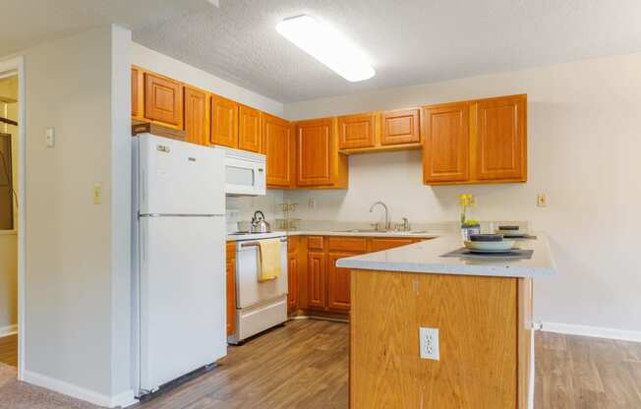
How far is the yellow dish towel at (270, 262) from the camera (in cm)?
364.5
